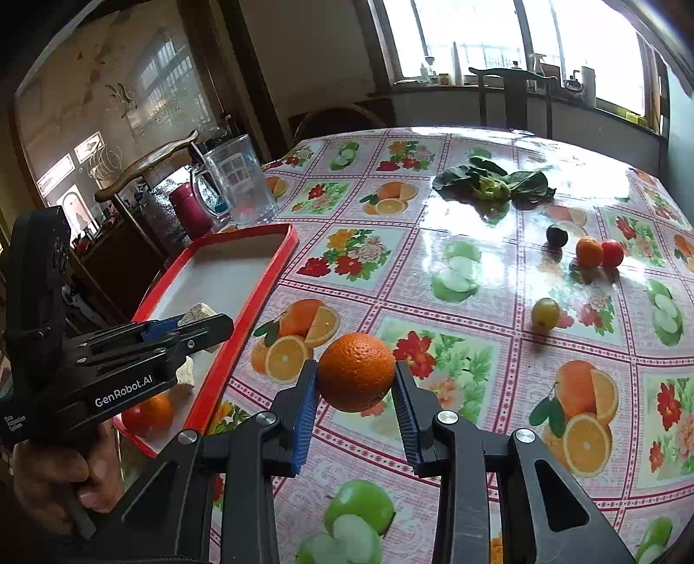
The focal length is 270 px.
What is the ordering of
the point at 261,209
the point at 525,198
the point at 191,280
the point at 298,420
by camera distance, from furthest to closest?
the point at 261,209, the point at 191,280, the point at 525,198, the point at 298,420

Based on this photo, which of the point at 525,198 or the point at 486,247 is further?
the point at 525,198

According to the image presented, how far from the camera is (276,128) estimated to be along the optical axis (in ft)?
5.030

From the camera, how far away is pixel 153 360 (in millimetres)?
97

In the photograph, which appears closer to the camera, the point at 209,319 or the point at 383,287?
the point at 209,319

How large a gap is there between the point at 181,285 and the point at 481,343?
1.324 feet

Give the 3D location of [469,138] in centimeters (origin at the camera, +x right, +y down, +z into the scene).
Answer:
(21.2, -29.4, 39.2)

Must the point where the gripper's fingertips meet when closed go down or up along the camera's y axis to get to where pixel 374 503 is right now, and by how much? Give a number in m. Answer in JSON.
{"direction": "down", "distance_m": 0.090}

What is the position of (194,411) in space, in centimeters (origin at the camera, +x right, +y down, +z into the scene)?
(-12.5, 8.9, 16.9)

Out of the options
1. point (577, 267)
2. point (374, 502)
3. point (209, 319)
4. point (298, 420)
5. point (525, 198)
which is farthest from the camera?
point (525, 198)

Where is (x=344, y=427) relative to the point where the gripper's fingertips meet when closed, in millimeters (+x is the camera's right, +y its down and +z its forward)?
(-8, 53, 41)

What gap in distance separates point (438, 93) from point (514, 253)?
143.9 centimetres

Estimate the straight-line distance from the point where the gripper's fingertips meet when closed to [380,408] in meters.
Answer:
0.063

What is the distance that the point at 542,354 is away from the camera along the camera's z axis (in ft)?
0.549

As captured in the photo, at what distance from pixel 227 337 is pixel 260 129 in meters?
1.902

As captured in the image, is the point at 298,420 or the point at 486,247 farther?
the point at 486,247

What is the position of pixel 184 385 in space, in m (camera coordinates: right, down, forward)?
(-0.157, 0.080, 0.202)

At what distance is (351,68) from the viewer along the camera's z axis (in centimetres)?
119.8

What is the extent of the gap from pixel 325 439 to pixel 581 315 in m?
0.239

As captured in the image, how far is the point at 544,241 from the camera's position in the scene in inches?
9.62

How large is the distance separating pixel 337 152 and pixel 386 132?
0.106 m

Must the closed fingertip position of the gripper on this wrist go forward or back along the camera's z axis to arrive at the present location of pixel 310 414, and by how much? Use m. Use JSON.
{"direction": "back", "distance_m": 0.037}

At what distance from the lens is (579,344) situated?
0.522 feet

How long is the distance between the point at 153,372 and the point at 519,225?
36.3 cm

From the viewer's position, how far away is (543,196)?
10.88 inches

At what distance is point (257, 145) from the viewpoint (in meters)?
1.465

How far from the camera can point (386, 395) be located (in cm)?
18.0
